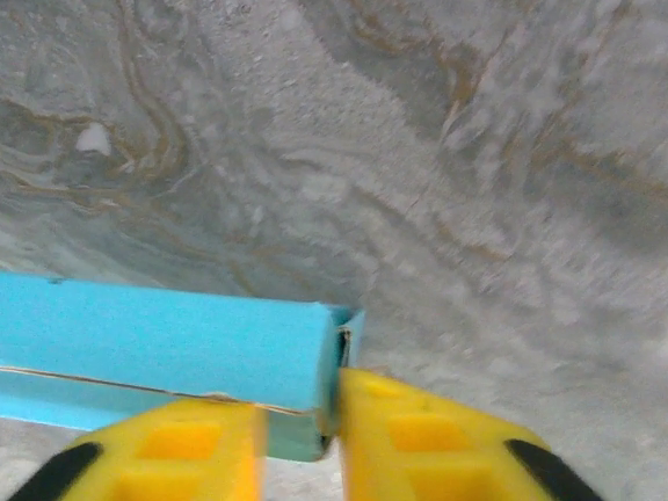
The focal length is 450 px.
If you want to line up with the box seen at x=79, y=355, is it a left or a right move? left
